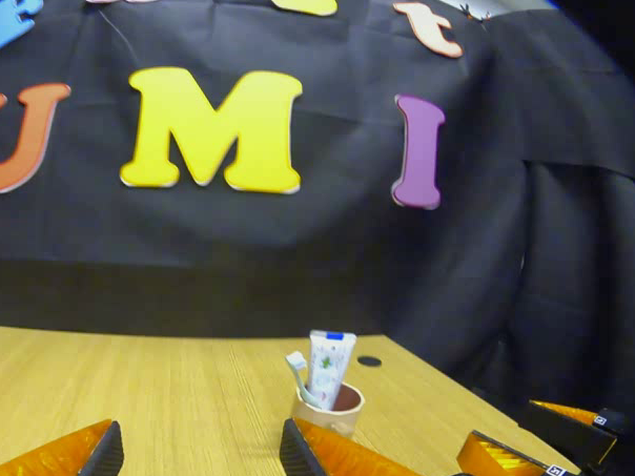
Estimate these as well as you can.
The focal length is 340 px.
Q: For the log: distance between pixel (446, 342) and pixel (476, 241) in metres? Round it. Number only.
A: 0.26
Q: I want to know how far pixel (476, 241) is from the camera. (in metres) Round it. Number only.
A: 0.70
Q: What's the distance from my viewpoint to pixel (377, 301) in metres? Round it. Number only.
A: 0.66
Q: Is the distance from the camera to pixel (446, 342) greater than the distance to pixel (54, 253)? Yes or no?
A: yes
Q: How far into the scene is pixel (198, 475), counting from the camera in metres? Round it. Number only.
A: 0.21
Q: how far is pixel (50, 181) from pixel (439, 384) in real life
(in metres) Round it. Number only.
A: 0.71
